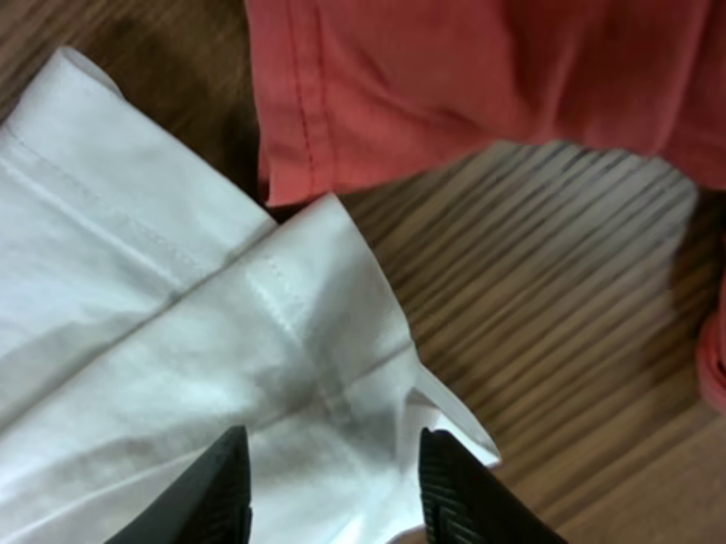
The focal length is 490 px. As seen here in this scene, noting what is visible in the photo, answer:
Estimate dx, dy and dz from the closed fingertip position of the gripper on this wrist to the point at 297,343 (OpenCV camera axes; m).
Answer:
(-0.013, -0.017, 0.025)

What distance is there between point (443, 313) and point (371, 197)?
0.041 meters

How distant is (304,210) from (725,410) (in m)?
0.146

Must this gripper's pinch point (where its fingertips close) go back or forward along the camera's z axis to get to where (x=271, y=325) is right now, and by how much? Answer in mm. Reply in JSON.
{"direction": "forward", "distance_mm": 22}

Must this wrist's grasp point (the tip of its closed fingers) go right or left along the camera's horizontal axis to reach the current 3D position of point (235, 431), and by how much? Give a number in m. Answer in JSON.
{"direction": "left", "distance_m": 0.019}

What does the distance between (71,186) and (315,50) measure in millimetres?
58

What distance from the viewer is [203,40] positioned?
99 millimetres

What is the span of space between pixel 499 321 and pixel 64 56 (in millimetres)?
123

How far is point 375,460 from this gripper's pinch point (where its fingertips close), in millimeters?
41

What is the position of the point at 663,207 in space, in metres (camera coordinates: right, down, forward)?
(0.082, -0.018, 0.137)

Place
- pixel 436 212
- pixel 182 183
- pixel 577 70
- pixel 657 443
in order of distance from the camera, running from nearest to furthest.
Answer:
pixel 577 70
pixel 182 183
pixel 436 212
pixel 657 443

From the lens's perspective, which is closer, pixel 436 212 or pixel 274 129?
pixel 274 129

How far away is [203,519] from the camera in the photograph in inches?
2.44

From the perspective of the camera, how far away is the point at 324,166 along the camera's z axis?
0.104 metres

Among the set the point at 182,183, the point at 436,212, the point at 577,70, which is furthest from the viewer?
the point at 436,212

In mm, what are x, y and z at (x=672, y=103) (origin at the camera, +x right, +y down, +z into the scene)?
(50, -27, 80)

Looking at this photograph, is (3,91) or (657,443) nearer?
(3,91)

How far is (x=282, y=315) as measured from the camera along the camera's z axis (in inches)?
4.57

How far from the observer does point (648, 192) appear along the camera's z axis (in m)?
0.134

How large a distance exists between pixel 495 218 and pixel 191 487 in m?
0.095

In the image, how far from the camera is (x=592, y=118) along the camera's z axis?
3.56 inches

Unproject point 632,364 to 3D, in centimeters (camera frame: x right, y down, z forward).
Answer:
(8.7, 3.0, 16.0)

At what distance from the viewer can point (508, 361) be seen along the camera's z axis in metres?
0.150

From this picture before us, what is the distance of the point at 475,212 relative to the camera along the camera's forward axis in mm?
126

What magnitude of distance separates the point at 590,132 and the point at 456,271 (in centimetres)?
5.0

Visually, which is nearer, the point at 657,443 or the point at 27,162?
the point at 27,162

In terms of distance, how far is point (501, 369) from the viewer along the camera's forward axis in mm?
151
